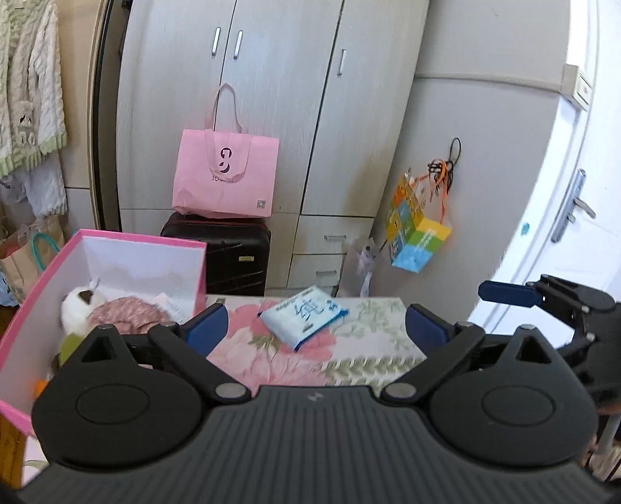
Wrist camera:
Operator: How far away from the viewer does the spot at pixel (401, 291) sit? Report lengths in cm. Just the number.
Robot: 103.2
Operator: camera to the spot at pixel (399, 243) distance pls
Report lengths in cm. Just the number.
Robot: 85.5
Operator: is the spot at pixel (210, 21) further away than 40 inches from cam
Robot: no
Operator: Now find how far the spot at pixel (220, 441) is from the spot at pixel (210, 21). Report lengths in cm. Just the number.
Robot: 99.8
